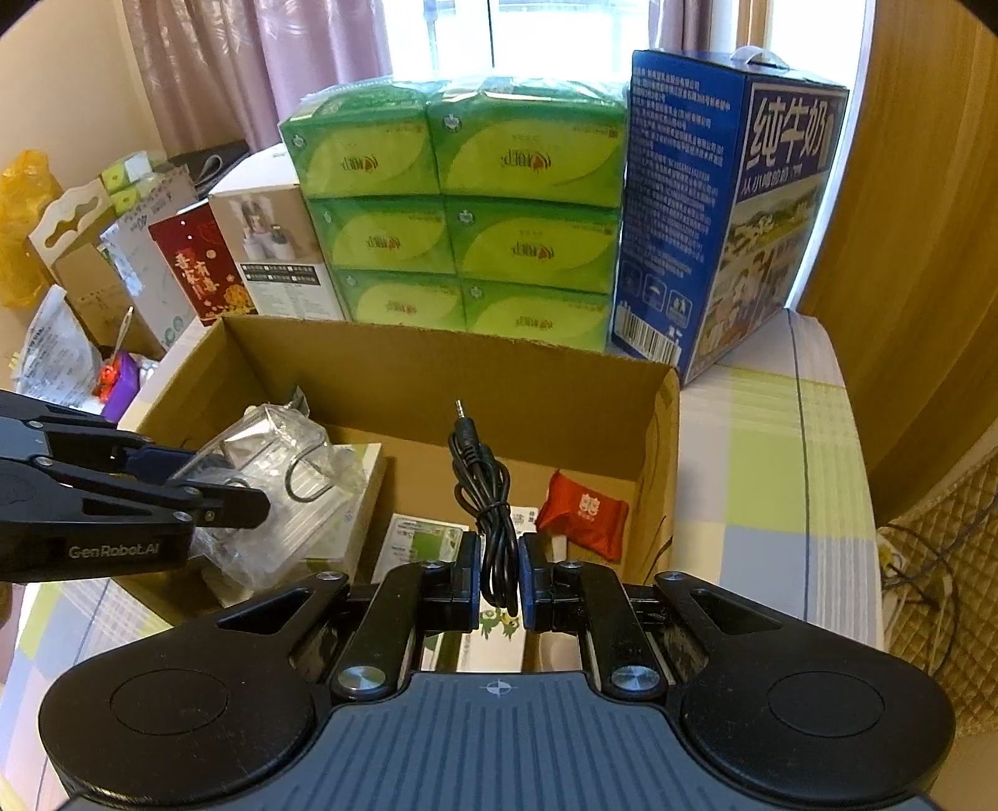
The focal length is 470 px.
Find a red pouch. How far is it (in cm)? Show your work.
Location: (583, 511)
Endpoints: (573, 543), (597, 491)
Size in the image = √((597 − 573)² + (543 − 491)²) = 57 px
Actual size ≈ 4.0 cm
Distance from the camera = focal length × actual size ÷ size in the image = 470 × 4.0 ÷ 57 = 33.0 cm
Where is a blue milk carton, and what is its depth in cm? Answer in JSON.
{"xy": [730, 206], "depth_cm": 25.3}
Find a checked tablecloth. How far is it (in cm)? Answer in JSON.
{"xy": [767, 450], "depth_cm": 35.6}
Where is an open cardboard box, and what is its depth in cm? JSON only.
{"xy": [436, 340], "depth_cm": 28.3}
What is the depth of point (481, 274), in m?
0.38
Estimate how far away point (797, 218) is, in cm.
33.5
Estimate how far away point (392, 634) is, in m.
0.06
